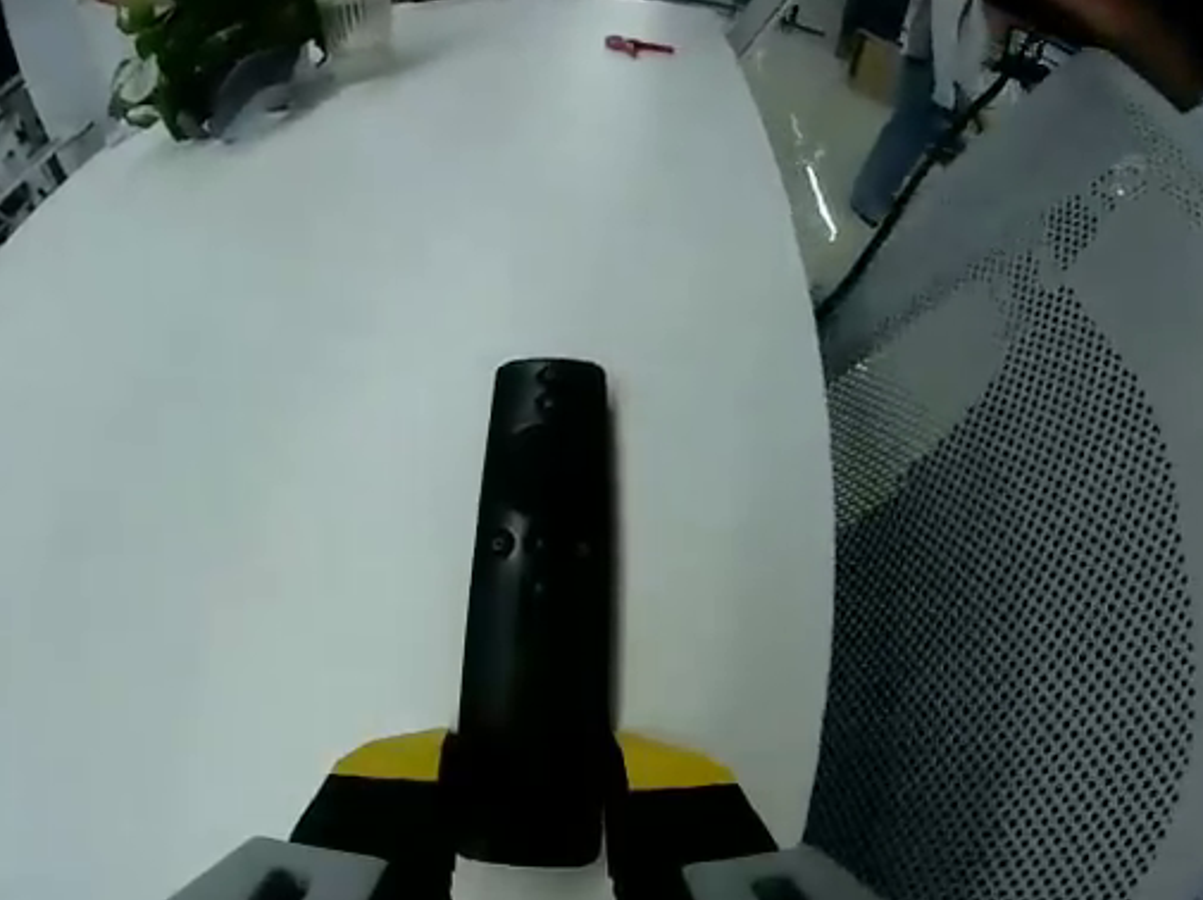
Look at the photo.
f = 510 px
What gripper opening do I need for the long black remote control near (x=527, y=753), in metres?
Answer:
0.035 metres
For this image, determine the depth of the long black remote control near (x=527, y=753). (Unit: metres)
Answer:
0.102 metres
